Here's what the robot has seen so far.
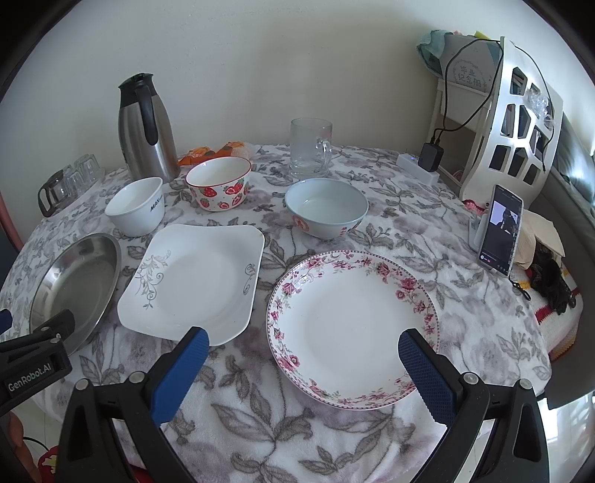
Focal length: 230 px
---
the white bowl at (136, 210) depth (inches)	10.8
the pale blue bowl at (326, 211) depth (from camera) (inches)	13.1
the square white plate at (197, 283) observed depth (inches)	10.3
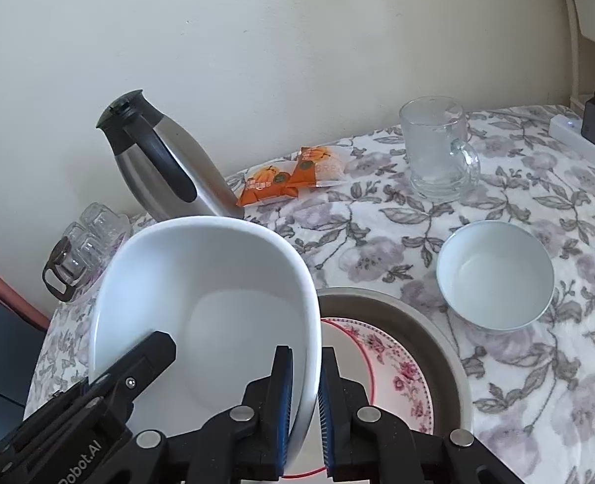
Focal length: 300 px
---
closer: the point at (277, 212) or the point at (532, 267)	point at (532, 267)
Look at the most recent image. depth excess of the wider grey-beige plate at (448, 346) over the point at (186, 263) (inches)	1.7
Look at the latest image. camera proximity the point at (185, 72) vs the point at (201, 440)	point at (201, 440)
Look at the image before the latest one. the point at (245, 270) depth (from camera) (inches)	10.6
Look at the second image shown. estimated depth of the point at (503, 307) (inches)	9.1
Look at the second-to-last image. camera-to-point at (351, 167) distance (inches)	19.4
